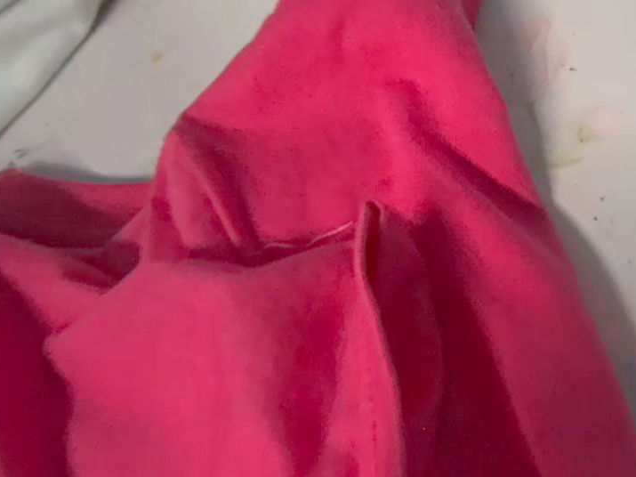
The range from the camera to point column 3, row 470 is 186 millimeters.
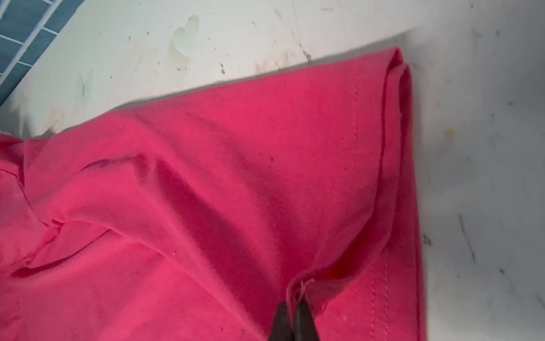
The range from the camera to point column 423, row 282 is 105 millimeters.
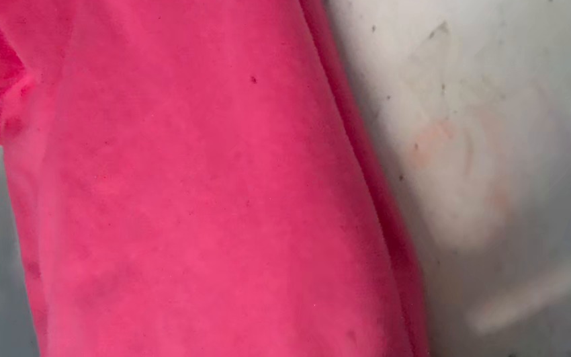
The range from the camera to point column 319, row 300 is 107 millimeters.
